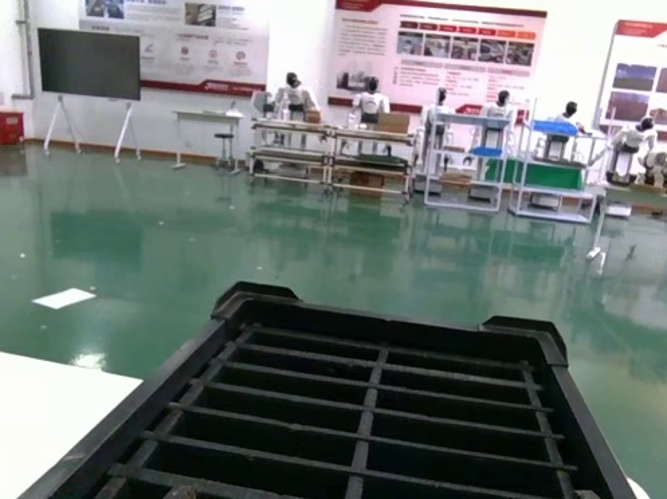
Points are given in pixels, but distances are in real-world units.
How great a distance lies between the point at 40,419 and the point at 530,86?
6192 mm

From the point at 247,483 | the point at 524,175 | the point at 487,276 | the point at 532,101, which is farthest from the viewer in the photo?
the point at 532,101

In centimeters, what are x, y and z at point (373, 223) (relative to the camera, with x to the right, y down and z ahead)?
(38.1, -24.1, 494.9)

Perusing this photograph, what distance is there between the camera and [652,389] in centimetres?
234.7

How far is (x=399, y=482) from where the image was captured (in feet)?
1.084

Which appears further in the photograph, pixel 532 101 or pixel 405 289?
pixel 532 101

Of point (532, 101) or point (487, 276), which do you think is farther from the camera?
point (532, 101)

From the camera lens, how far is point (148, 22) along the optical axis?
21.141ft

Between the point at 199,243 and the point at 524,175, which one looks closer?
the point at 199,243

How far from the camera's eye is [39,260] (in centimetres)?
326.2

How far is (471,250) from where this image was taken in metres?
4.339

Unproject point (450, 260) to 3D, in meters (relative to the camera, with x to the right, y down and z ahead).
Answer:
(0.890, 0.089, 3.983)

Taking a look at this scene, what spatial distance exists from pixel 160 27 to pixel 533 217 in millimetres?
4885

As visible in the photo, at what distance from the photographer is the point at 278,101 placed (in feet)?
19.966

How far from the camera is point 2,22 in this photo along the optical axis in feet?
21.008

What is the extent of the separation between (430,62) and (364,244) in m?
2.906

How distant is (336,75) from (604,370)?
4784mm

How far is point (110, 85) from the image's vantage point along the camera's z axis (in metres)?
6.400

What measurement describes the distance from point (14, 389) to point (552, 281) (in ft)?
12.114

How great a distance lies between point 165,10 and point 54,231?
3701mm

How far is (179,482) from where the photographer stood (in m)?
0.315

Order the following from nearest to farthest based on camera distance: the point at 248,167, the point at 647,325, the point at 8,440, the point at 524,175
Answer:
the point at 8,440 < the point at 647,325 < the point at 524,175 < the point at 248,167

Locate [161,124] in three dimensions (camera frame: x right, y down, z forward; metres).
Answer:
(-2.141, -1.563, 6.718)
